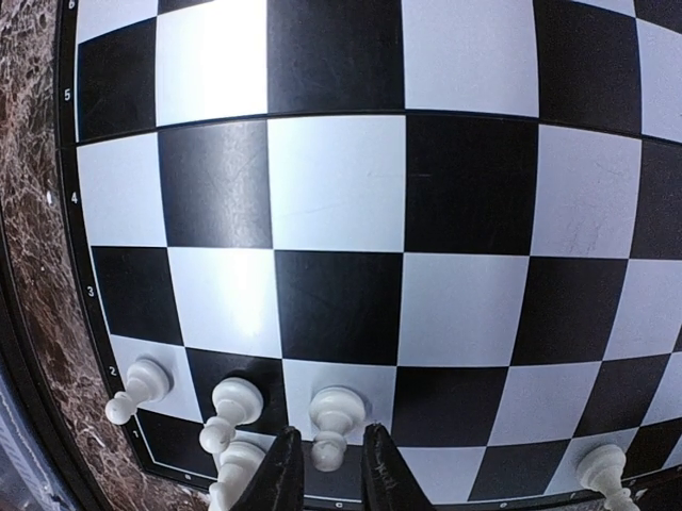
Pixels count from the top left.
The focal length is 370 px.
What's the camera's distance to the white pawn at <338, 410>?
~0.094 meters
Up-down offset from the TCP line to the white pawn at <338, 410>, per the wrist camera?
up by 0.009 meters
